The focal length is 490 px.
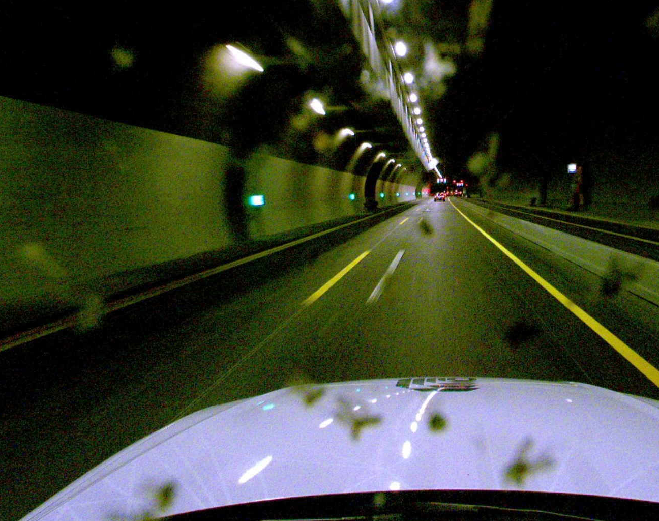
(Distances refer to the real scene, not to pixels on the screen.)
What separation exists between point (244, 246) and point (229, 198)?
216 centimetres

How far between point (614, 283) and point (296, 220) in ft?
55.7

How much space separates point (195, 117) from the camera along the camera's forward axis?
13074 millimetres

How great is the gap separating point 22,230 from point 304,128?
1374 cm

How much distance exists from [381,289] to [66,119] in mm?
6176

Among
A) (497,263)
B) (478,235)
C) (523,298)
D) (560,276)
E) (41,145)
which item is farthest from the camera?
(478,235)

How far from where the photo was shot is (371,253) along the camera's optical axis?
1302cm

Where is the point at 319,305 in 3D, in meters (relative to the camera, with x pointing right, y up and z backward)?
(-0.08, -0.59, -7.00)

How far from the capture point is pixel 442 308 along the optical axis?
649cm

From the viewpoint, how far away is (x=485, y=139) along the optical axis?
51.3 m

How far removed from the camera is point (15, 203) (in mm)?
8721

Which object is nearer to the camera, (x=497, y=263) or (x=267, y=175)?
(x=497, y=263)

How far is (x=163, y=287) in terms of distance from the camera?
9.15 meters

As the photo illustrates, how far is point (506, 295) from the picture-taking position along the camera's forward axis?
6.94 m

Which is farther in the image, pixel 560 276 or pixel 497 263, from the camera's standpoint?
pixel 497 263

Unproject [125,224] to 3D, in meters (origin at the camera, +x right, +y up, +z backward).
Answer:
(-4.11, 0.81, -11.38)

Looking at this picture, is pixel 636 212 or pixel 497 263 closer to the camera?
pixel 497 263

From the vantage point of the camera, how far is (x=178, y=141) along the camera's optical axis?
12.9 m

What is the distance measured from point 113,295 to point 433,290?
480 centimetres

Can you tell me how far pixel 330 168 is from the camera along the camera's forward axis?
2911 cm

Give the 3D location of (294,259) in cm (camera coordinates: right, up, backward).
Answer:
(-74, 5, -1226)

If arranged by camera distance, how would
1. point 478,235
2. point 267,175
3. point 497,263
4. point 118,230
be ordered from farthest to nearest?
point 267,175
point 478,235
point 118,230
point 497,263

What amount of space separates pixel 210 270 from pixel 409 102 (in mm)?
22232
